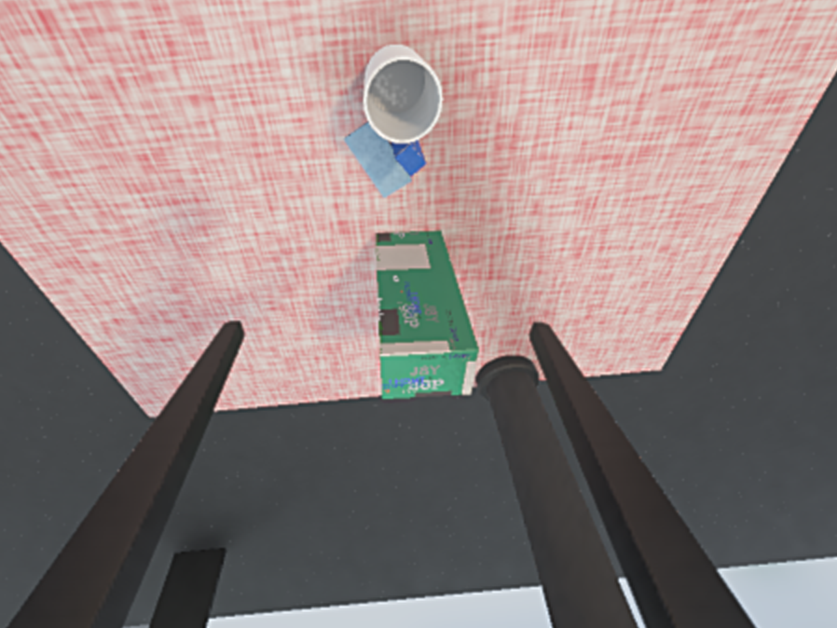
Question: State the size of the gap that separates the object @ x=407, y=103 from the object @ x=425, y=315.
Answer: Around 11 cm

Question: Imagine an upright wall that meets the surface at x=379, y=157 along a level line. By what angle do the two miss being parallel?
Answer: Around 90 degrees

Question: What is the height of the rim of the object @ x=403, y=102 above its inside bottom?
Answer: Around 8 cm

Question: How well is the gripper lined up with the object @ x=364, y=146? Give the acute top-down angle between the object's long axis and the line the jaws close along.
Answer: Around 57 degrees

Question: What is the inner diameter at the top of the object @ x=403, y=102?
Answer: Around 5 cm

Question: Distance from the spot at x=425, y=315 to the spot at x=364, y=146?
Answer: Around 16 cm

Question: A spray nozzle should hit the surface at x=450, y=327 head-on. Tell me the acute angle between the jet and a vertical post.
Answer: Around 90 degrees

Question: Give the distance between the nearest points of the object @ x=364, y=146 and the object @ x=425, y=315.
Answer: Around 4 cm

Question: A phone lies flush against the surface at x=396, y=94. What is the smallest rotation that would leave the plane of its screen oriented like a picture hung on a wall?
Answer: Around 90 degrees

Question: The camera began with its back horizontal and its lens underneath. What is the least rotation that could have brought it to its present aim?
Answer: Around 43 degrees

